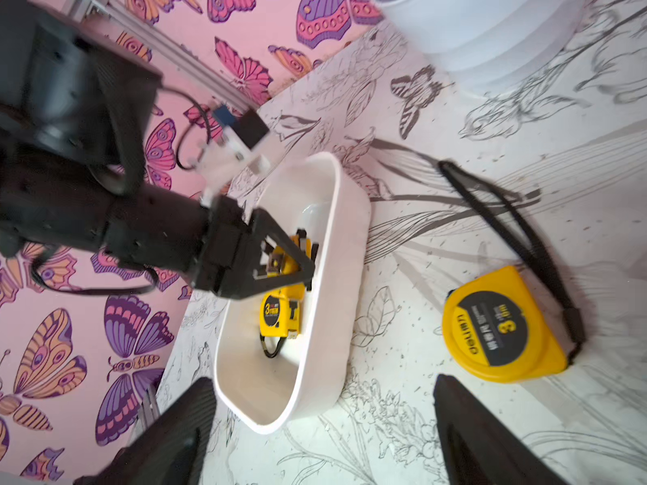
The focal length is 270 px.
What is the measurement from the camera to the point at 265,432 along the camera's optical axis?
21.5 centimetres

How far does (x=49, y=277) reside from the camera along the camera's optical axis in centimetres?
56.0

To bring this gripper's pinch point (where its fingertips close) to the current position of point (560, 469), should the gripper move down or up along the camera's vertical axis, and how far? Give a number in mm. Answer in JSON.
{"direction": "down", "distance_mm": 59}

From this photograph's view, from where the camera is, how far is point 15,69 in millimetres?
122

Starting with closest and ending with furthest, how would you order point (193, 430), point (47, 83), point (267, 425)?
point (193, 430)
point (47, 83)
point (267, 425)

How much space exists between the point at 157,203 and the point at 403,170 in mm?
222

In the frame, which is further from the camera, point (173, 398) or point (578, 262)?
point (173, 398)

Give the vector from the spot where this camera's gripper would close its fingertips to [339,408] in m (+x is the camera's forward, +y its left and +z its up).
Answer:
(0.155, -0.014, -0.091)

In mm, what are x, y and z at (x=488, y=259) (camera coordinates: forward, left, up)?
(196, -119, -11)

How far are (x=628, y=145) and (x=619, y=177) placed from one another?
0.062ft

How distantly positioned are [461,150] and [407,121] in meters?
0.084

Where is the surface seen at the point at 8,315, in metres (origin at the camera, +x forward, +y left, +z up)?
(0.530, 0.609, -0.132)

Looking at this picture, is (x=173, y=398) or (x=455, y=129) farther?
(x=173, y=398)

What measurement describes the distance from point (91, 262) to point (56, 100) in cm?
61.4

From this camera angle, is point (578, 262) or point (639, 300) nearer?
point (639, 300)

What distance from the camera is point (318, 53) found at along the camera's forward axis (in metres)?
0.541

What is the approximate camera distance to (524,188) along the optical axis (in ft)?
0.629

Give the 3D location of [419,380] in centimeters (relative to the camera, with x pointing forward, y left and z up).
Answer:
(20.6, -7.2, -9.6)

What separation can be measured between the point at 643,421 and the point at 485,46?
213mm

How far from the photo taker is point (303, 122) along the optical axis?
0.494 meters

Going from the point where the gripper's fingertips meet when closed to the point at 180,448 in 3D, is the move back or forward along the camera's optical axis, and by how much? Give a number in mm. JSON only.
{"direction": "back", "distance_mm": 19}

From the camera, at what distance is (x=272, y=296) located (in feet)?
1.063

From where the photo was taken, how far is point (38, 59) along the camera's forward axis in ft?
0.404

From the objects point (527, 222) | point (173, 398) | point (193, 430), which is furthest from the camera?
point (173, 398)

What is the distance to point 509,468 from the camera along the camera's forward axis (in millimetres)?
61

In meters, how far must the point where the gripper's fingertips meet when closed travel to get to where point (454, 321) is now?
0.113

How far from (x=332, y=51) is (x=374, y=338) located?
0.514 meters
